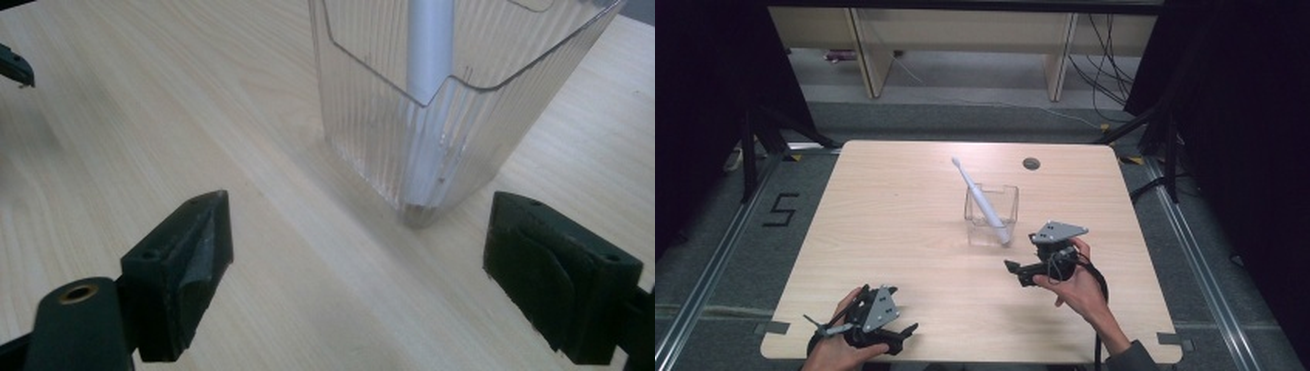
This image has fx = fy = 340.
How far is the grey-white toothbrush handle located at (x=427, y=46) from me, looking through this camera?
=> Close to 17.5 cm.
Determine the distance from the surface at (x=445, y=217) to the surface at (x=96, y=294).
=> I'd say 18.5 cm.
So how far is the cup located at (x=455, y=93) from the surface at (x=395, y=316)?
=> Roughly 11.4 cm.
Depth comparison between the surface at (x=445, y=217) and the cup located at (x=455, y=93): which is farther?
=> It would be the surface at (x=445, y=217).
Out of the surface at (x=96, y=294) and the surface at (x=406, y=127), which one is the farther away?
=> the surface at (x=406, y=127)
